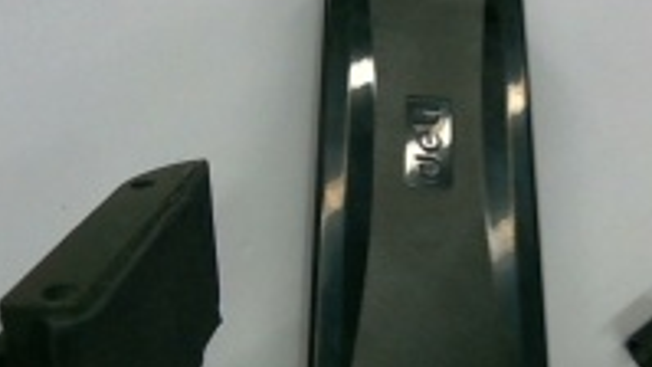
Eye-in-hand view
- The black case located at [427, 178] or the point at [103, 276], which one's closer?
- the point at [103, 276]
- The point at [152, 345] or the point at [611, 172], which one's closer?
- the point at [152, 345]
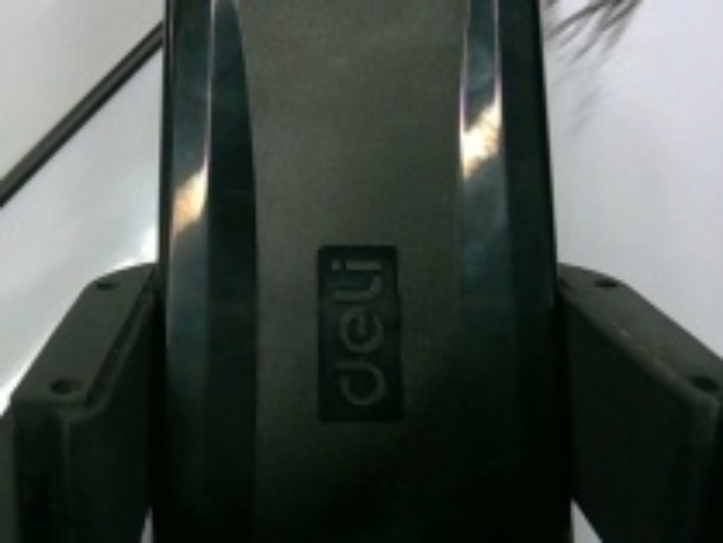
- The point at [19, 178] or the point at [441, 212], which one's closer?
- the point at [441, 212]
